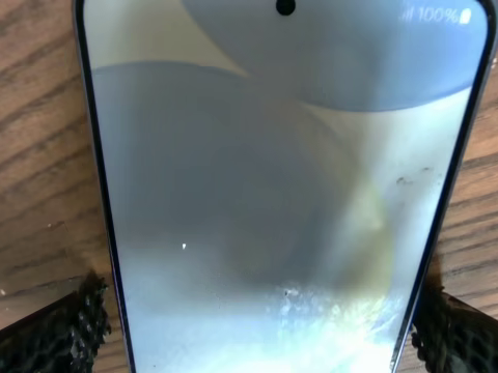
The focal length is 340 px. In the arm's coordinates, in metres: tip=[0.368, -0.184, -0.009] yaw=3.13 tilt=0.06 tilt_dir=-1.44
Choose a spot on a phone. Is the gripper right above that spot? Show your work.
Phone: at (282, 108)
Going straight down, the gripper lands at: (260, 306)
Gap right in the image ≈ 0.003 m
Gap up in the image ≈ 0.057 m
Image right, in the arm's axes = (cos(yaw), sin(yaw)) = (cos(3.13), sin(3.13)) = (-1.000, 0.012)
Image up, in the arm's axes = (-sin(yaw), cos(yaw)) = (-0.012, -1.000)
Move = gap right × image right + gap up × image up = 0.003 × (-1.000, 0.012) + 0.057 × (-0.012, -1.000) = (-0.004, -0.057) m
Target = tip + move = (0.368, -0.184) + (-0.004, -0.057) = (0.364, -0.241) m
Length of the move = √((-0.004)² + (-0.057)²) = 0.057 m
Lined up (within 0.02 m)? 0.057 ≥ 0.02, so no
